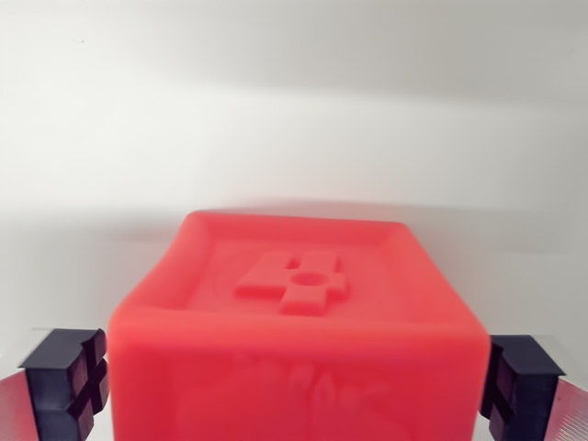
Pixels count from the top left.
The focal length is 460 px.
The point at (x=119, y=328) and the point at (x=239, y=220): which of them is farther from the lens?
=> the point at (x=239, y=220)
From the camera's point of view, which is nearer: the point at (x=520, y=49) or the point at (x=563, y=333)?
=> the point at (x=520, y=49)
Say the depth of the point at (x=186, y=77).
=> ~10.6 cm
